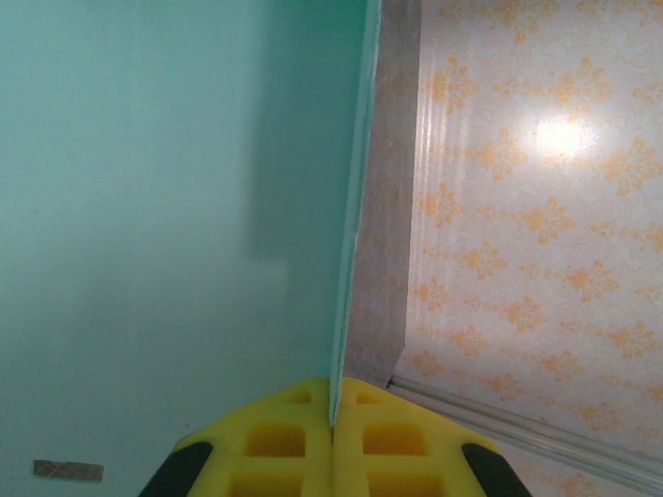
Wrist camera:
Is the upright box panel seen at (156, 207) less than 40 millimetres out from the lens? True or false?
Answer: False.
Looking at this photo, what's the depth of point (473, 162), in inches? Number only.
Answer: 18.5
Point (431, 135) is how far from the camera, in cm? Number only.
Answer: 47.4
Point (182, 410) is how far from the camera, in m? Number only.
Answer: 0.112
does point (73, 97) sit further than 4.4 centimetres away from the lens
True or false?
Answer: True.
